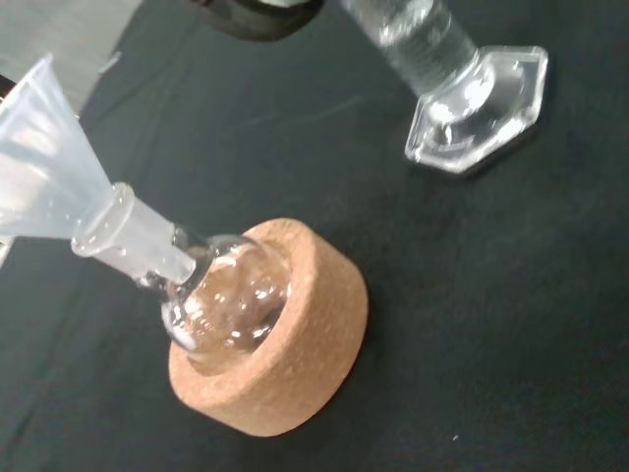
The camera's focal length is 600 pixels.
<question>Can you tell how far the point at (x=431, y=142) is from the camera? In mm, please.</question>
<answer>The depth is 239 mm.</answer>
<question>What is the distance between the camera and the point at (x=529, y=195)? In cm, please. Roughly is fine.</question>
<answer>Its depth is about 20 cm.</answer>
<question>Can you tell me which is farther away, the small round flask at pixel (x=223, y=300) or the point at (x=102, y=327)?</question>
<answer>It would be the point at (x=102, y=327).</answer>
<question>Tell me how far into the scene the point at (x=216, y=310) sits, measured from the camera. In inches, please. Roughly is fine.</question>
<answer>Its depth is about 8 in.</answer>
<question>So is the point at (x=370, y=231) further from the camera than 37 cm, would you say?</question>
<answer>No.</answer>
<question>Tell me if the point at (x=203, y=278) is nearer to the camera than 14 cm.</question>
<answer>No.</answer>
